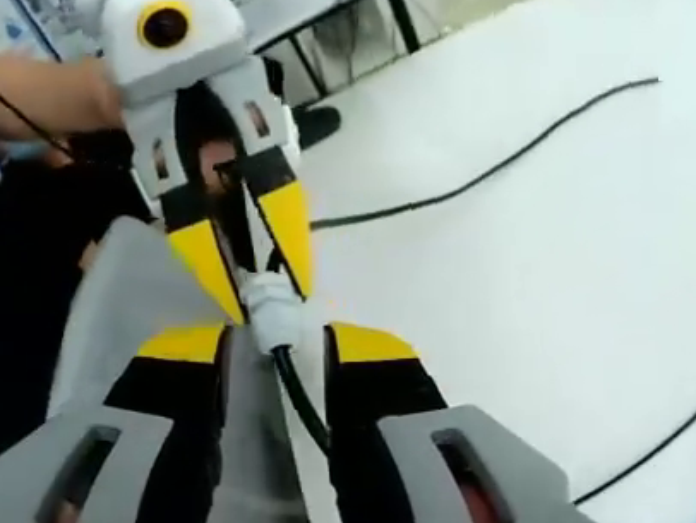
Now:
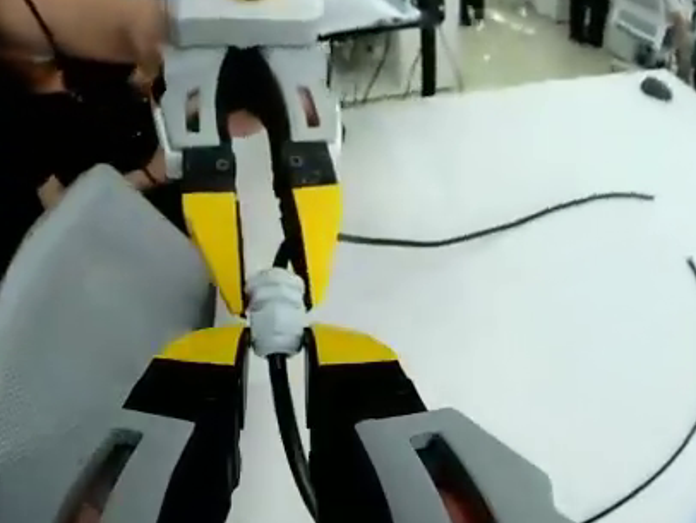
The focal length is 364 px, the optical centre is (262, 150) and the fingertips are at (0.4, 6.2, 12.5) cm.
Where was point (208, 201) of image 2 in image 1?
[189, 234]
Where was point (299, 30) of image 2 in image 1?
[226, 54]
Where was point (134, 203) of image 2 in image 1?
[159, 244]
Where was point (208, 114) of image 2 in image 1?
[172, 157]
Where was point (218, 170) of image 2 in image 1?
[193, 204]
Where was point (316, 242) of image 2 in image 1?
[290, 239]
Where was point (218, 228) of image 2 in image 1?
[203, 255]
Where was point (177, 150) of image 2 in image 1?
[155, 198]
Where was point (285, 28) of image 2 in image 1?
[214, 57]
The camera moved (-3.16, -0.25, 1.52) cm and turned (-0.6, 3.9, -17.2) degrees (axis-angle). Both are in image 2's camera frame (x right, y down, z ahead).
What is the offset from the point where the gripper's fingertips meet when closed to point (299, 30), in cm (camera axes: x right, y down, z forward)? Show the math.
Match in image 1: (226, 54)
Lens distortion: small
With the camera's turn undone = (226, 54) rotated by (0.6, -3.9, 17.2) degrees = (232, 39)
Parallax in x = 232 - 299 = -67 px
Pixels from centre = 232 - 262 = -30 px
Depth = (focal length * move right - pixels from centre * move ahead) / parallax = (364 * (-3.16) - (-30) * 1.52) / (-67) = (-1150.24 - (-45.6)) / (-67) = -1104.64 / (-67) = 16.5 cm
Right of the camera ≈ 1.7 cm
Down from the camera ≈ -5.7 cm
From the fingertips = (right, down, depth) - fingertips = (1.7, -5.7, 16.5) - (0.4, 6.2, 12.5) = (1.3, -11.9, 4.0) cm
Between the fingers? no
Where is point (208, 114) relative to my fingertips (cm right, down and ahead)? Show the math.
Match in image 1: (172, 157)
Lens distortion: small
With the camera's turn undone = (172, 157) rotated by (0.6, -3.9, 17.2) degrees = (148, 122)
Parallax in x = 148 - 208 = -60 px
Pixels from centre = 148 - 262 = -114 px
Depth = (focal length * move right - pixels from centre * move ahead) / parallax = (364 * (-3.16) - (-114) * 1.52) / (-60) = (-1150.24 - (-173.28)) / (-60) = -976.96 / (-60) = 16.3 cm
Right of the camera = (x - centre x) * depth / focal length = (208 - 262) * 16.3 / 364 = -2.4 cm
Down from the camera = (y - centre y) * depth / focal length = (114 - 150) * 16.3 / 364 = -1.6 cm
From the fingertips = (right, down, depth) - fingertips = (-2.4, -1.6, 16.3) - (0.4, 6.2, 12.5) = (-2.8, -7.8, 3.8) cm
Between the fingers? no
